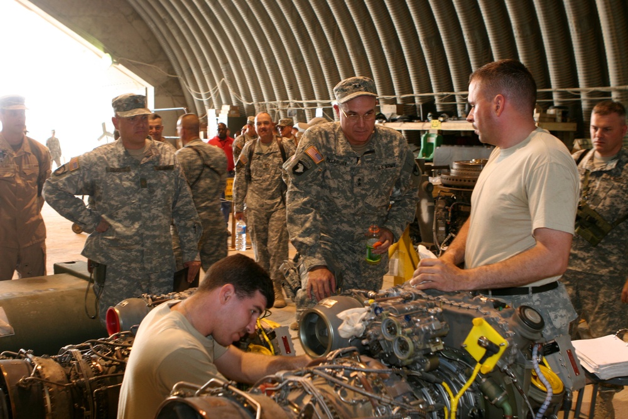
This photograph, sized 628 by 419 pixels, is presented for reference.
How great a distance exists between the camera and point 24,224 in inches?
206

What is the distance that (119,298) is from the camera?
387 centimetres

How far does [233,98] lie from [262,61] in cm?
166

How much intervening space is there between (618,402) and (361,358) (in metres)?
2.96

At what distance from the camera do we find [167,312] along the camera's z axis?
7.37 ft

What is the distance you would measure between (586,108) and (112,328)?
784 cm

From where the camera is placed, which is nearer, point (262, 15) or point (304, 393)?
point (304, 393)

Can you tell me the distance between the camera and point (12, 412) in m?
2.32

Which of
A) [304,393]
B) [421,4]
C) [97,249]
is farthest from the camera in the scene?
[421,4]

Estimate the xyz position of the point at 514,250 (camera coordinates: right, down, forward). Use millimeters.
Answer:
(755, 154, 2301)

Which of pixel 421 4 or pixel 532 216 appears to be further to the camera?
pixel 421 4

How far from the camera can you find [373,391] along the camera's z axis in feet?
5.25

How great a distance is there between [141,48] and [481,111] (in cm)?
1696

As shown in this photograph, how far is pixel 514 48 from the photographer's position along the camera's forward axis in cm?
990

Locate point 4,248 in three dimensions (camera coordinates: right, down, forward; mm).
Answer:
(-2631, 331, 5184)

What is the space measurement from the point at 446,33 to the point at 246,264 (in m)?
8.94

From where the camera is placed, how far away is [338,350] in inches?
68.9

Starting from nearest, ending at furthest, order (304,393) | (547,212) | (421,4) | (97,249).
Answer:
1. (304,393)
2. (547,212)
3. (97,249)
4. (421,4)

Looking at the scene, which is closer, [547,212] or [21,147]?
[547,212]

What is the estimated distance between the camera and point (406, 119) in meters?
10.5

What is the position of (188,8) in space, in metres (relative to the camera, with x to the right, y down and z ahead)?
(-3.27, -5.21, 15.81)

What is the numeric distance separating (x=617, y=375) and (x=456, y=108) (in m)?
8.83

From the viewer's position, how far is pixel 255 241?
626cm
